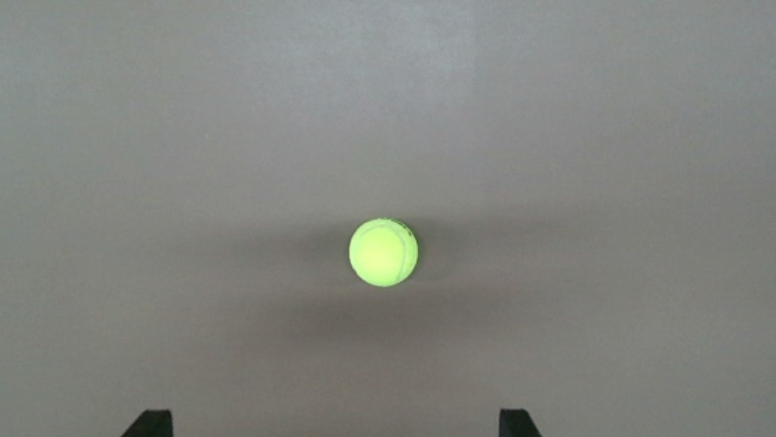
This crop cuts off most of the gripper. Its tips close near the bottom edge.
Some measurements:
The side of the gripper that the ball is on is the right.
Depth-wise, along the approach, the ball lies in front of the fingers by 322 mm.
